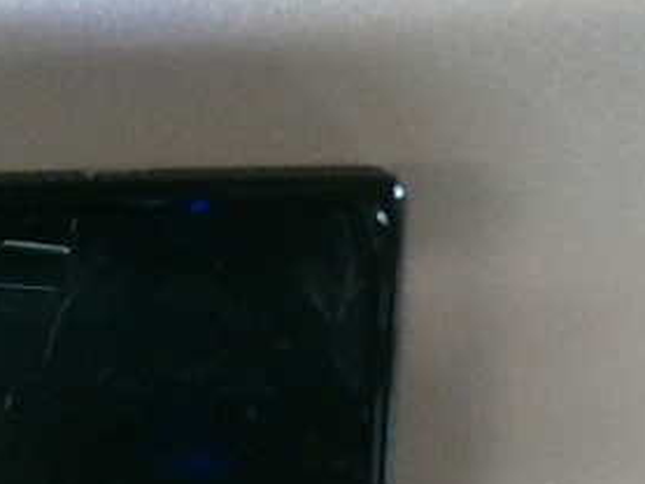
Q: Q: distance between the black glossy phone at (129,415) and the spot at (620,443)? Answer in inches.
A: about 2.9 in
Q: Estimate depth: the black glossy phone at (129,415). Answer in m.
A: about 0.111 m
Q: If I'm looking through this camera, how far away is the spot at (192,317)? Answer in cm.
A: about 10.9 cm
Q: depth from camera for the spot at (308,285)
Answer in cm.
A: about 11.0 cm
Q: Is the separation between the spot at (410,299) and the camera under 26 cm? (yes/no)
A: yes
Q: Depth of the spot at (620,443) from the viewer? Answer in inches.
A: about 5.4 in
